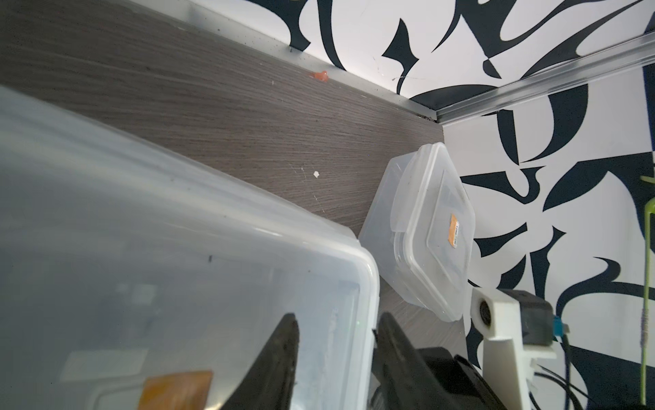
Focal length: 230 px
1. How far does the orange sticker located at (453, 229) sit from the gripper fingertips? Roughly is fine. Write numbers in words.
twenty-seven centimetres
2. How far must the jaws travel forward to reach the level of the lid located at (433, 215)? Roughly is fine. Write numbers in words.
seventeen centimetres
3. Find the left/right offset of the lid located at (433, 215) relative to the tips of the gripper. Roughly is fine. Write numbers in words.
twelve centimetres to the right
